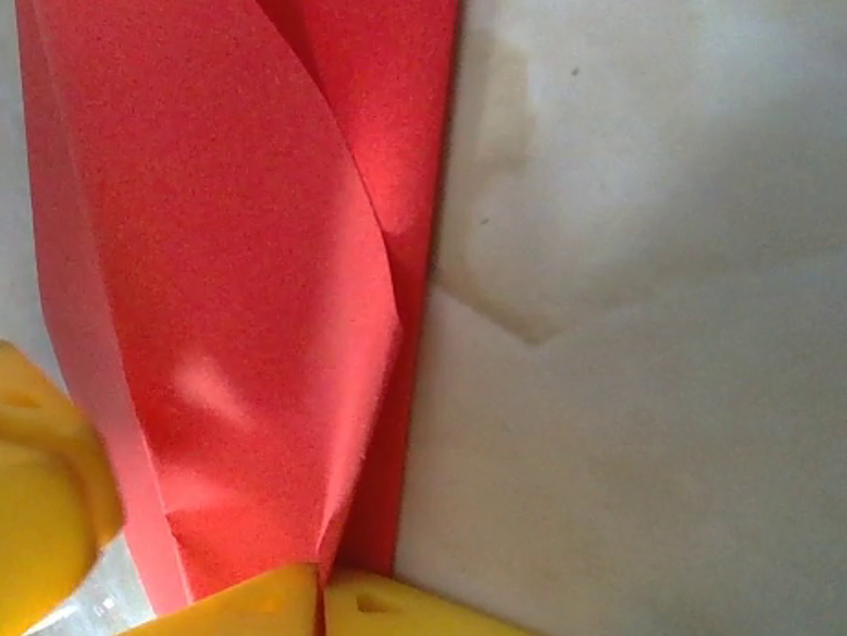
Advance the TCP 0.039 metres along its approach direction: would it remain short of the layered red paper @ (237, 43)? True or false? False.
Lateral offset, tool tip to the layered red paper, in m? 0.010 metres to the left.
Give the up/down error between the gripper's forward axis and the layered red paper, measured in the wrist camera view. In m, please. 0.066 metres up.
